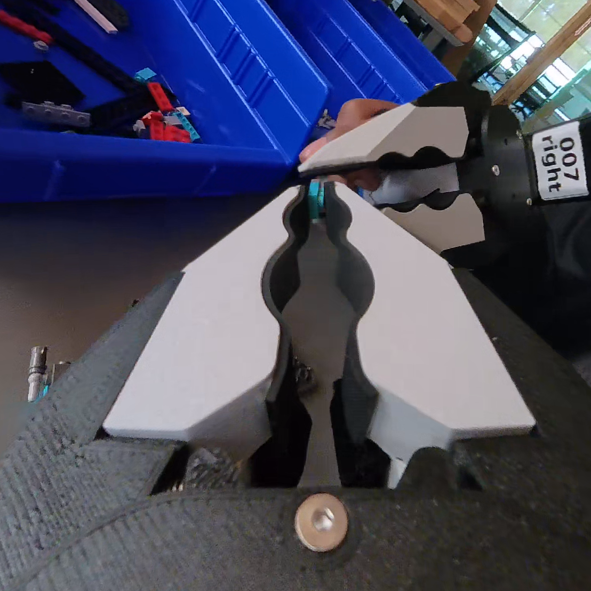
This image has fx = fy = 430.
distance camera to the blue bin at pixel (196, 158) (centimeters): 22
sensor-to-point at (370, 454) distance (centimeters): 23
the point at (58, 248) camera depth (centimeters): 21
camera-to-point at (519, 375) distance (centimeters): 7
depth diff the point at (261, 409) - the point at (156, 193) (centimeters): -15
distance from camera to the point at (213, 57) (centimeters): 29
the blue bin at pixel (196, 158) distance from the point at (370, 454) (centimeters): 18
